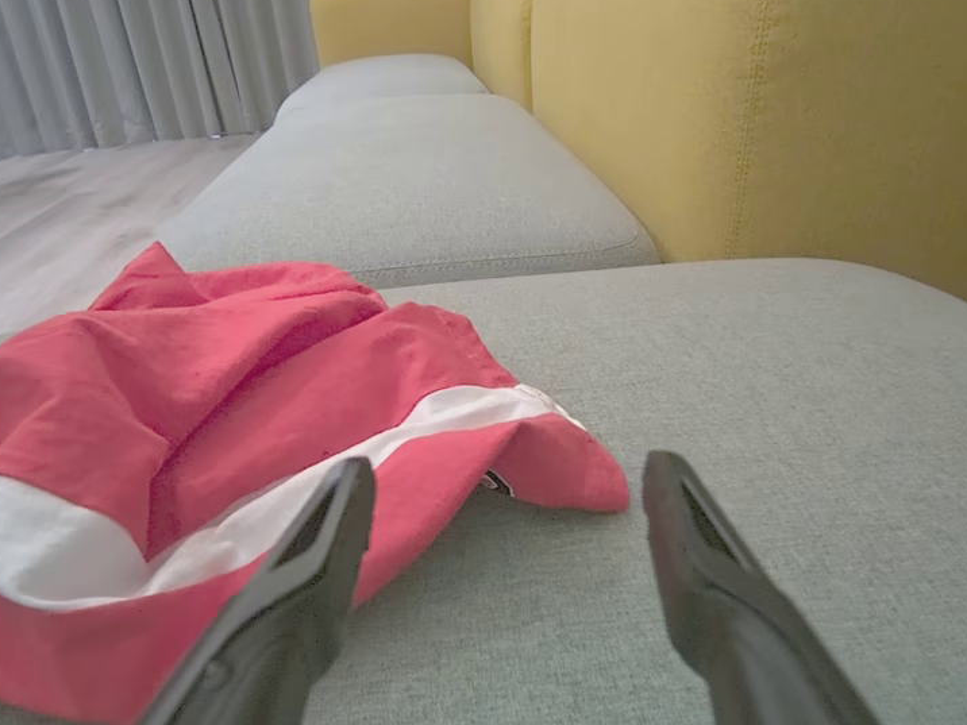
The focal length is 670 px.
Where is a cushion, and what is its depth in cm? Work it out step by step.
Pixel: (423, 191)
Edge pixels: (184, 210), (592, 174)
Span in pixels = √((592 − 184)² + (210 − 174)²) = 410 px
Physical span ≈ 49.1 cm
Depth = focal length × physical span / span in pixels = 670 × 49.1 / 410 = 80.2 cm
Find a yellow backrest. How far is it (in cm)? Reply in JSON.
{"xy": [801, 29], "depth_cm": 53.0}
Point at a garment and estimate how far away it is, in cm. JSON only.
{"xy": [123, 454], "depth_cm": 20.1}
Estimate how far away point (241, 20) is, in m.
3.115
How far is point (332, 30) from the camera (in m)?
2.528
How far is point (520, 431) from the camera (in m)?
0.227
